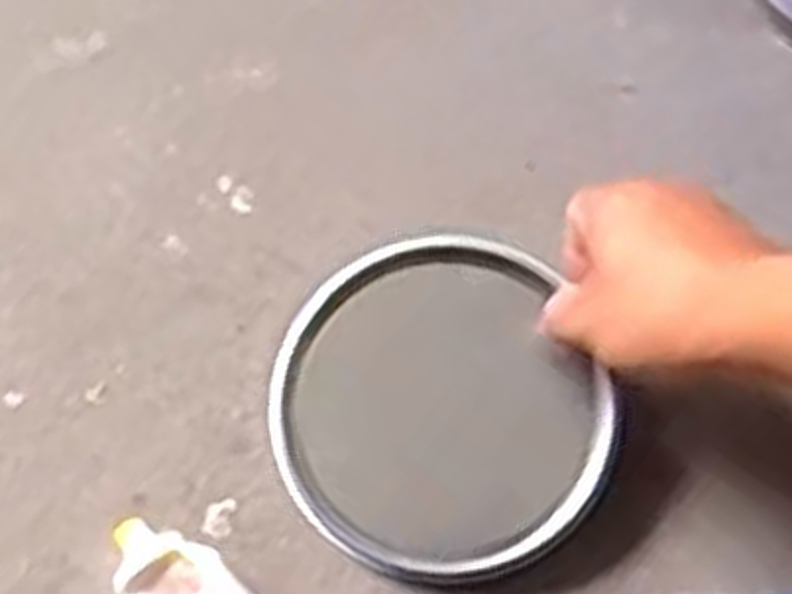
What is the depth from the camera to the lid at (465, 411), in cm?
65.3
